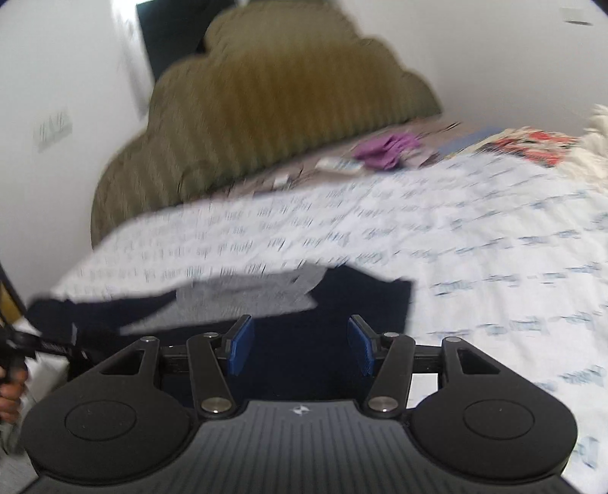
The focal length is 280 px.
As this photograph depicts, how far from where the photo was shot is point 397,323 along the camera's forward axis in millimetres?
235

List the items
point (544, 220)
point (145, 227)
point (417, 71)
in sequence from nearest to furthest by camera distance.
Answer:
point (544, 220) → point (145, 227) → point (417, 71)

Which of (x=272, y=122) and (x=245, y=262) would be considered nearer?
(x=245, y=262)

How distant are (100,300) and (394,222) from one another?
525 millimetres

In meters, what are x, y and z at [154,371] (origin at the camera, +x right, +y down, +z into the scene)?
(-0.042, 0.033, 0.068)

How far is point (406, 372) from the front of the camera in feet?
0.229

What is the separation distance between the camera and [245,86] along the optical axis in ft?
3.177

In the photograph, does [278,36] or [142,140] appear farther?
[278,36]

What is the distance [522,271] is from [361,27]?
1573 mm

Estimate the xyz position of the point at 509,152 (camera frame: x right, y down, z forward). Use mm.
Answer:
(610, -301, 625)

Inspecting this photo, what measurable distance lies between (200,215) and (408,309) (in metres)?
0.552

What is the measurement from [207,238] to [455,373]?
523 mm

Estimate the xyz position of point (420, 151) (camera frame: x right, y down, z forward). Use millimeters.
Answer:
(347, -303, 737)

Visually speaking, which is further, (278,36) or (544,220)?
(278,36)

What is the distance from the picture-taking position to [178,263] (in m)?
0.475

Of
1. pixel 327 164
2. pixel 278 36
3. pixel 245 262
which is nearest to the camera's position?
pixel 245 262

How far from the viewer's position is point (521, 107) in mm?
1106

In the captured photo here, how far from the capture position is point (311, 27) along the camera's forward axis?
1.003 metres

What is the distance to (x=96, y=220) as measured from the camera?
0.847 metres

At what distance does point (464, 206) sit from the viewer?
380 millimetres

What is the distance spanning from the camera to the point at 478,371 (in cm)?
7.1

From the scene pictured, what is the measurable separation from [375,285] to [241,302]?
0.507ft

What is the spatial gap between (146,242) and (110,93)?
2.237 ft
